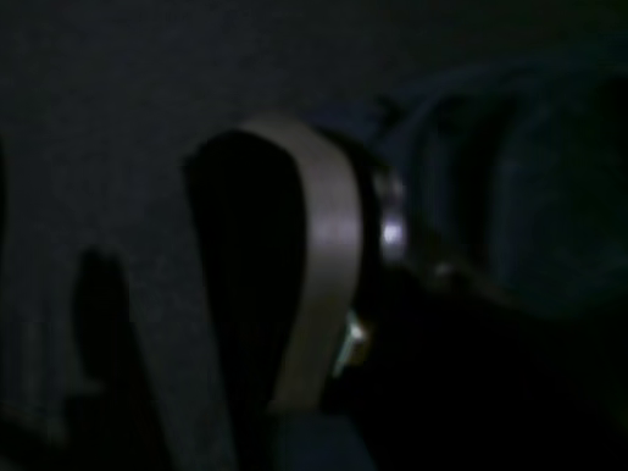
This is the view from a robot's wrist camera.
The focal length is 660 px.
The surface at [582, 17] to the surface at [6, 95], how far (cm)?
25.6cm.
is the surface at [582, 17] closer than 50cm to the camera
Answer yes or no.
Yes.
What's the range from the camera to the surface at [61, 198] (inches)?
10.1in.
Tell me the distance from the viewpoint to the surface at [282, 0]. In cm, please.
31.2cm.
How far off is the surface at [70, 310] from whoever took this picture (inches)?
9.4in.
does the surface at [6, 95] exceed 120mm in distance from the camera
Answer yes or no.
Yes.
